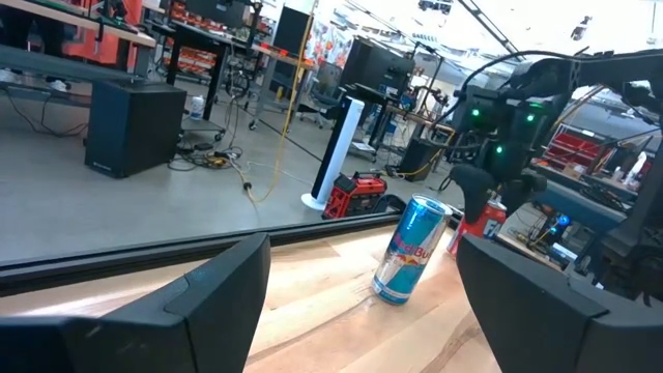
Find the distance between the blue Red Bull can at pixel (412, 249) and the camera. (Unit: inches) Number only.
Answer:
15.3
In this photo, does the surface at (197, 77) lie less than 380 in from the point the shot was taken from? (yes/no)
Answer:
yes
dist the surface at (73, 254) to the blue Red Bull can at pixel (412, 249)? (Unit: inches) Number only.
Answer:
13.1
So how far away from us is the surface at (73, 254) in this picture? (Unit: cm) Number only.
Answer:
28.9
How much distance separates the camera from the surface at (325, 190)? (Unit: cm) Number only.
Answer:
268.9
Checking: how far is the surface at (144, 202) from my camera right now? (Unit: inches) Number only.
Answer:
75.3
